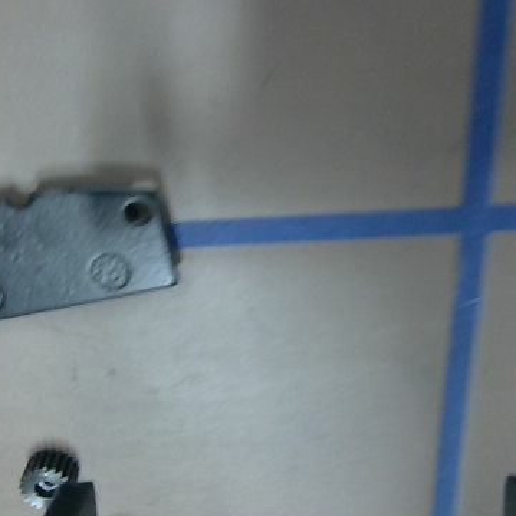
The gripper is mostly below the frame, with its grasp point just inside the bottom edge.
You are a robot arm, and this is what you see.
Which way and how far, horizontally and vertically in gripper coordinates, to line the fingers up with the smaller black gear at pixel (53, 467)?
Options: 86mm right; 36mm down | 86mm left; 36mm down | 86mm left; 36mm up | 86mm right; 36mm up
86mm left; 36mm down
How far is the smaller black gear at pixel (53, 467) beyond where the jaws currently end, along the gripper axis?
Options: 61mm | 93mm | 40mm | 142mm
93mm
